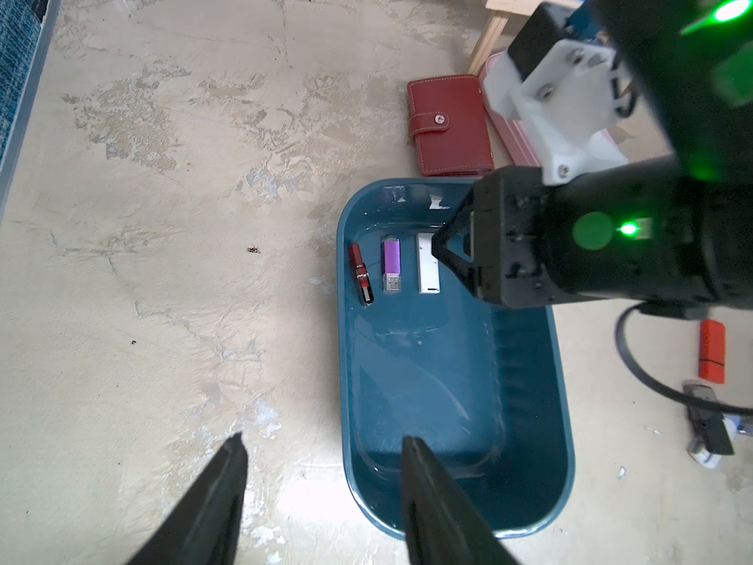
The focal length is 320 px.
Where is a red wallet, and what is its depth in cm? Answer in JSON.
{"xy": [449, 124], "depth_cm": 32.8}
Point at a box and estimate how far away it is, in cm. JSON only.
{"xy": [452, 367], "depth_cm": 29.2}
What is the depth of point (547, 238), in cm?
15.1
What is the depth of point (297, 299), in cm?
30.1
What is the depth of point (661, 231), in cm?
10.9
